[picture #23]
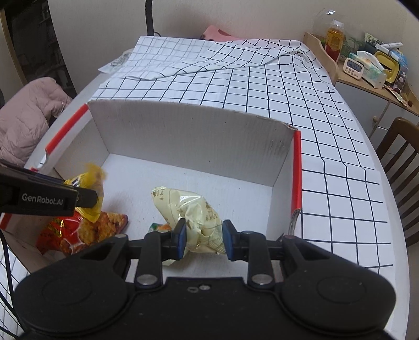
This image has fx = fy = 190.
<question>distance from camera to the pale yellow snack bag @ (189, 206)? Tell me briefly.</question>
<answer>Maybe 14.3 centimeters.</answer>
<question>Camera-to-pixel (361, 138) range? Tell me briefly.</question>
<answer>Maybe 32.5 centimeters.</answer>
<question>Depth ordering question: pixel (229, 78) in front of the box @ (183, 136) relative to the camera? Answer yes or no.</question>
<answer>no</answer>
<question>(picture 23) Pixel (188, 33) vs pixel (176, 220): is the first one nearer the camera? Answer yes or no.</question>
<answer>no</answer>
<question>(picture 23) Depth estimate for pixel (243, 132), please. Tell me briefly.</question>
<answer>Maybe 20.7 centimeters.</answer>
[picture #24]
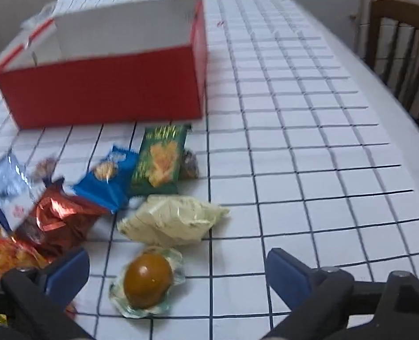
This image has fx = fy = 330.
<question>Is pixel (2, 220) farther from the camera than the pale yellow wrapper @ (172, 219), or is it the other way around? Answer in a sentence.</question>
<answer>Pixel (2, 220) lies farther out.</answer>
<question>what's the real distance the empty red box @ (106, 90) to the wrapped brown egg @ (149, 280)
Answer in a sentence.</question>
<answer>They're about 24.7 centimeters apart.</answer>
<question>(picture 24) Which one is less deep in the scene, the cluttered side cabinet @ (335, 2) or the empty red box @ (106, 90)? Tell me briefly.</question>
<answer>Going with the empty red box.</answer>
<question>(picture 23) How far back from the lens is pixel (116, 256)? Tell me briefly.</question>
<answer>Somewhere near 6.9 centimeters.</answer>
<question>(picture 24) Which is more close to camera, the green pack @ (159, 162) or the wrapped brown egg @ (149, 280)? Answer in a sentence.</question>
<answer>I'd say the wrapped brown egg.</answer>
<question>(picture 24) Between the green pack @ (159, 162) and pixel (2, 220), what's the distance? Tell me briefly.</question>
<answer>Best guess: 18.8 centimeters.</answer>
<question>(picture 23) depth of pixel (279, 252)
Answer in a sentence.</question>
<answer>It's about 8.6 centimeters away.</answer>
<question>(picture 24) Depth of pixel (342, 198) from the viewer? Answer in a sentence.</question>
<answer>It's 31.5 centimeters away.</answer>
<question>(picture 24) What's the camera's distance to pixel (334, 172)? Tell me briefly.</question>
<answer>About 34.2 centimeters from the camera.</answer>
